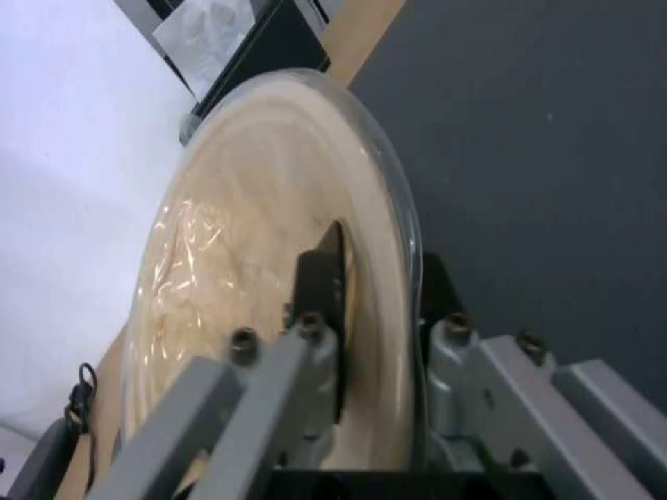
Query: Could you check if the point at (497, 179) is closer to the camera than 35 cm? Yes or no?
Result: Yes
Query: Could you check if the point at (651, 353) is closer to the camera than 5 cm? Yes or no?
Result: No
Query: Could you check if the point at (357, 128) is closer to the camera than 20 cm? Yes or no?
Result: Yes
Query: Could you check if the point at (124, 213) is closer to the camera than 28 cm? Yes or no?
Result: No
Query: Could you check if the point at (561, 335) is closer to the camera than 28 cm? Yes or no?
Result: Yes
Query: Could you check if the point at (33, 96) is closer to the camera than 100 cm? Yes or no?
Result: Yes
